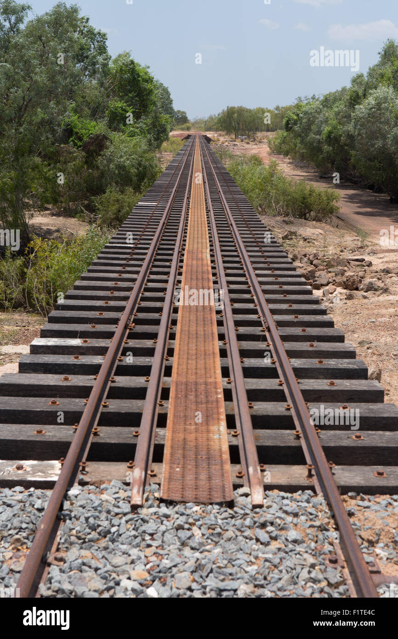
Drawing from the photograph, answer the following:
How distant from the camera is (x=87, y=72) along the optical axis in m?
33.7

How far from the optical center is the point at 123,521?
318 centimetres

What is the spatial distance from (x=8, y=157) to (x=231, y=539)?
49.2ft

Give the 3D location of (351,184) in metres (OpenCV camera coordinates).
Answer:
(10.45, -9.26, 34.53)

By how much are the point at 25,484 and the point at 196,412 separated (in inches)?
58.3

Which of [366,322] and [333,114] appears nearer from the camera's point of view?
[366,322]

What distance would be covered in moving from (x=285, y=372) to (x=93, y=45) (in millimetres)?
37233

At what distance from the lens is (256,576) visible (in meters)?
2.79

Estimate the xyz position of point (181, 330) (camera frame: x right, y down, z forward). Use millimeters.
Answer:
(-212, 129, 6035)

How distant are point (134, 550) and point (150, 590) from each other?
12.0 inches

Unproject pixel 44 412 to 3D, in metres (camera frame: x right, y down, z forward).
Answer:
(-1.33, 0.80, 4.35)

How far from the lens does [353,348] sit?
5.74 m

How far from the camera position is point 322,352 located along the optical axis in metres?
5.64

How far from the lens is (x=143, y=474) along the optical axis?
11.6 ft

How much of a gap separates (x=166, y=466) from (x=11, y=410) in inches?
60.9

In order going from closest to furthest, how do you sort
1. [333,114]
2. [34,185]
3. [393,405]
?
[393,405] → [34,185] → [333,114]

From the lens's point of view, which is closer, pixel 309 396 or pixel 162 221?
pixel 309 396

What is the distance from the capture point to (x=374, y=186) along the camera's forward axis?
31.3 m

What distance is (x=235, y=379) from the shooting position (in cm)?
485

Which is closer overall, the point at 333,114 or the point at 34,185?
the point at 34,185

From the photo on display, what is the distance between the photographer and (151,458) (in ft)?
12.4

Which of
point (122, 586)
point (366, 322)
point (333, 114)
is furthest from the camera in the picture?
point (333, 114)

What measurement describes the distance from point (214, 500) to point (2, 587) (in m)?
1.34
